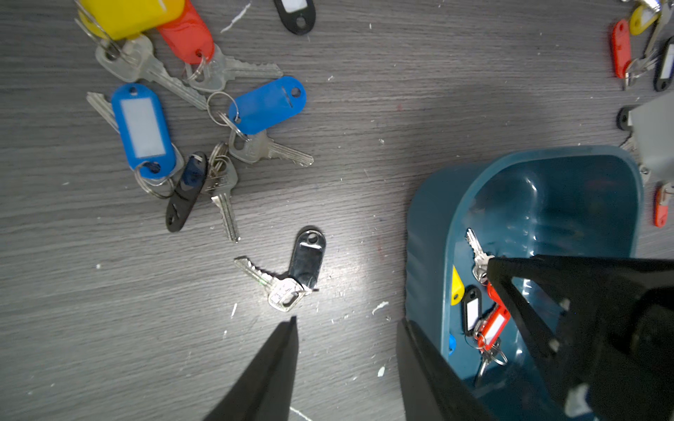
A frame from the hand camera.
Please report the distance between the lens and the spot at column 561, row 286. Approximately 4 inches
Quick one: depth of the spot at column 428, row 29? Approximately 7 inches
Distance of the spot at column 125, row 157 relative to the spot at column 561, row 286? Approximately 9 inches
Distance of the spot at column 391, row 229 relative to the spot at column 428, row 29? Approximately 5 inches
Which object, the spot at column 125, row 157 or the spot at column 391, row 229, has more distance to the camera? The spot at column 391, row 229
